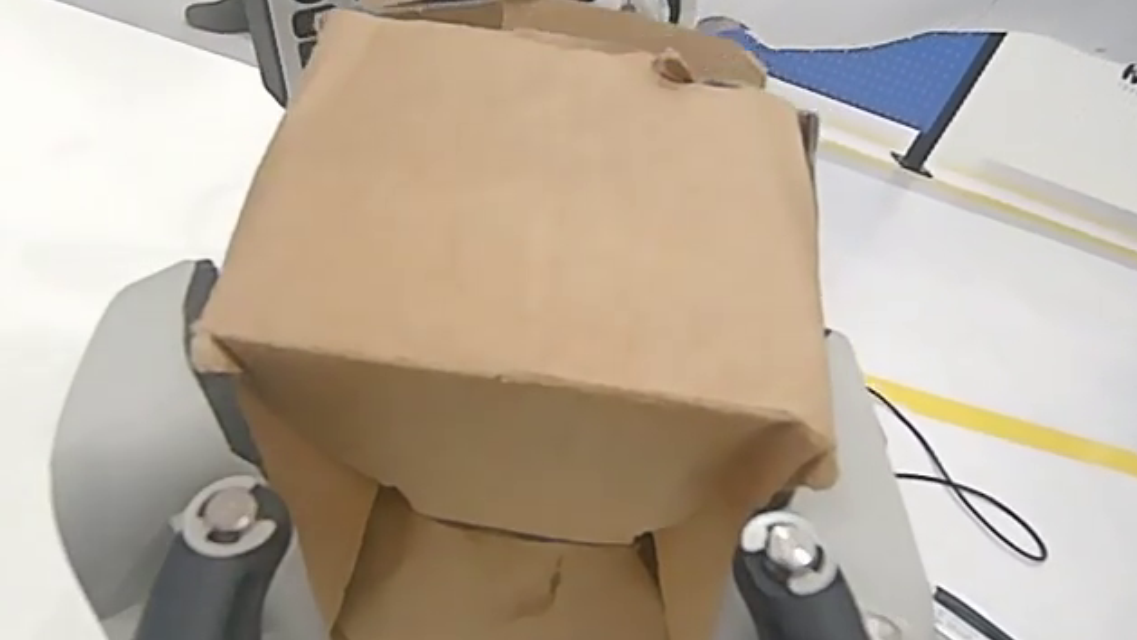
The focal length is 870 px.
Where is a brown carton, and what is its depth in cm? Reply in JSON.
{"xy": [510, 315], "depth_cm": 10.6}
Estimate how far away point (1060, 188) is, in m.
3.482
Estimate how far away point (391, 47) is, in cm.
13.3
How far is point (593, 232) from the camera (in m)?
0.115
